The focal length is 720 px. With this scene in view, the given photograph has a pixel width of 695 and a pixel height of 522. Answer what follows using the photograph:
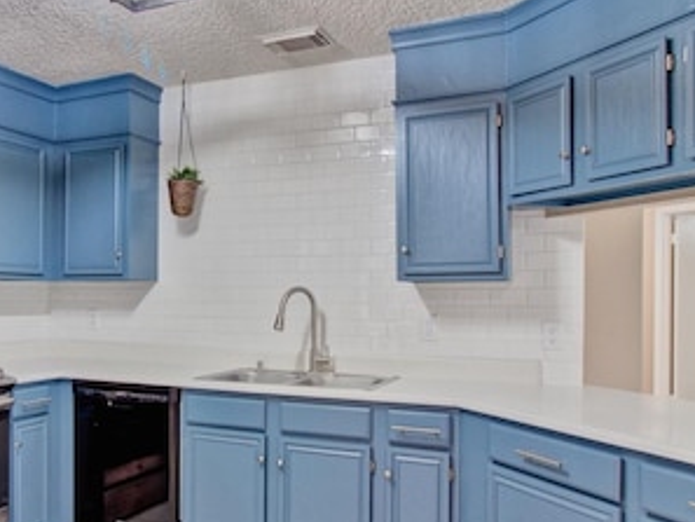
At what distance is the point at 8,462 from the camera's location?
2.96 m

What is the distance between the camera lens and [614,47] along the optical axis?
9.07 feet

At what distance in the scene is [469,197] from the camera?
3243mm

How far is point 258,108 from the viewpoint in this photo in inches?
154

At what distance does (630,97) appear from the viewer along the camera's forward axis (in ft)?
8.84

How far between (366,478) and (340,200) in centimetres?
144

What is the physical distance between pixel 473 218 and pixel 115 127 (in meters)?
1.95

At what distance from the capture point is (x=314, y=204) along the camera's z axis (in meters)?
3.76

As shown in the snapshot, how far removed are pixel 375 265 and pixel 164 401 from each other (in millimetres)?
1230

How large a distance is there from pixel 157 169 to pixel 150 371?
119cm

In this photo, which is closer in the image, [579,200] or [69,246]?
[579,200]

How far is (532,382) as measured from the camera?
3.33 m

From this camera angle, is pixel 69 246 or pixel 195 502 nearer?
pixel 195 502

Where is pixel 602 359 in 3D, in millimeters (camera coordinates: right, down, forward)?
(1065, 439, 3366)

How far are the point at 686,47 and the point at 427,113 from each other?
41.2 inches

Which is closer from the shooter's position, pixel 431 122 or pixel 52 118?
pixel 431 122

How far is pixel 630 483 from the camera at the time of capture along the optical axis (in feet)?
7.12

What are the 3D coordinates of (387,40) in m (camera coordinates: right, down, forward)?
(0.15, -1.00, 3.49)

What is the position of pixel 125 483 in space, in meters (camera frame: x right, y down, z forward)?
(-1.06, 1.06, 3.23)

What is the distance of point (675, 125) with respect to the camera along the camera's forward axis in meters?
2.55

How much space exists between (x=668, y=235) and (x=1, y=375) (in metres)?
3.73
